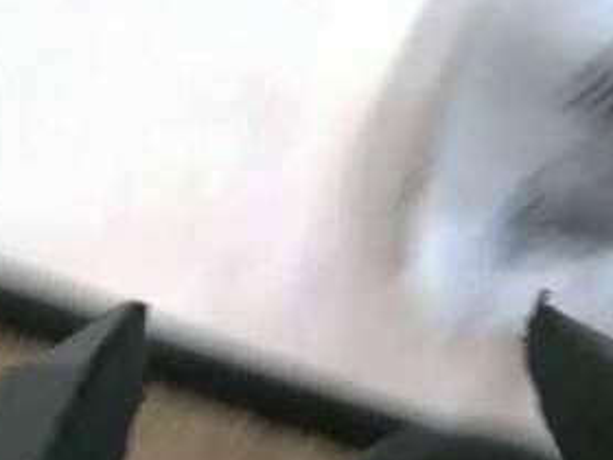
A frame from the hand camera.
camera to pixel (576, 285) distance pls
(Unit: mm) 401 mm
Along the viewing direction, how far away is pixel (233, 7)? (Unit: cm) 38 cm
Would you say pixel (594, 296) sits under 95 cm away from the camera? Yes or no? yes
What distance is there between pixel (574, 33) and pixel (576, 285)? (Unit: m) 0.12 m
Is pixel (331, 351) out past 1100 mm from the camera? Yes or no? no
